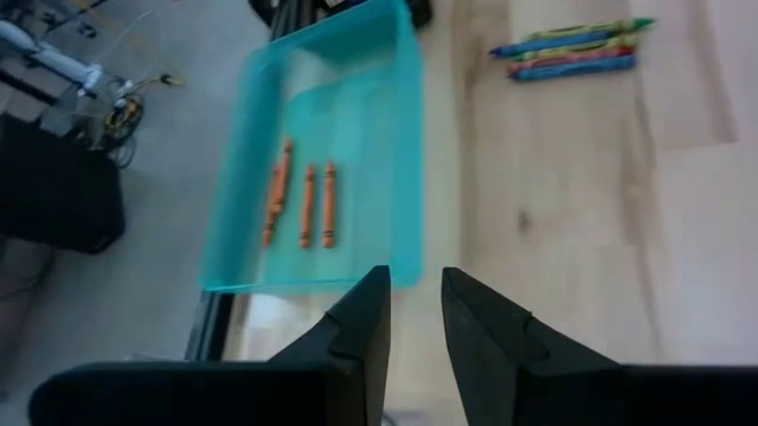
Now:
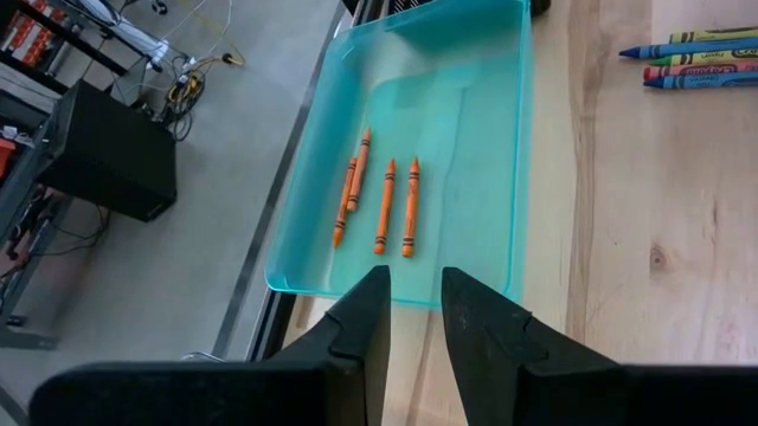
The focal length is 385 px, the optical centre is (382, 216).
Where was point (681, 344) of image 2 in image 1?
[542, 288]
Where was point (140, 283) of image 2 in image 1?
[94, 319]
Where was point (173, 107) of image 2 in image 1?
[112, 133]
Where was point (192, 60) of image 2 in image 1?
[128, 84]
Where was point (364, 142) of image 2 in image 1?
[285, 150]
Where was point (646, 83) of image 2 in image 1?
[509, 76]
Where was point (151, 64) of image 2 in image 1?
[83, 91]
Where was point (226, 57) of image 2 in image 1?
[165, 77]
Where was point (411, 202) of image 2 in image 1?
[328, 199]
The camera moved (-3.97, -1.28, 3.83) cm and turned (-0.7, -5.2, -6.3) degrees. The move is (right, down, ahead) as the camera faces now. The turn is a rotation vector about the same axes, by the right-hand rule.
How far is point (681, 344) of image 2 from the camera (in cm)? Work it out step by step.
Same point in image 1: (542, 288)
Lens distortion: small
Without the rotation = (542, 288) rotated by (0.7, 5.2, 6.3) degrees = (575, 306)
Parallax in x = 575 - 681 = -106 px
Pixels from centre = 575 - 382 = 193 px
Depth = (focal length * move right - pixels from centre * move ahead) / parallax = (385 * (-3.97) - 193 * 3.83) / (-106) = (-1528.45 - 739.19) / (-106) = -2267.64 / (-106) = 21.4 cm
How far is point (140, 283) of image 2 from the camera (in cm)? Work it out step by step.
Same point in image 1: (94, 319)
Lens distortion: small
Without the rotation = (94, 319) rotated by (0.7, 5.2, 6.3) degrees = (137, 280)
Parallax in x = 137 - 140 = -3 px, too small to triangulate
Depth by eye ~ 204.6 cm
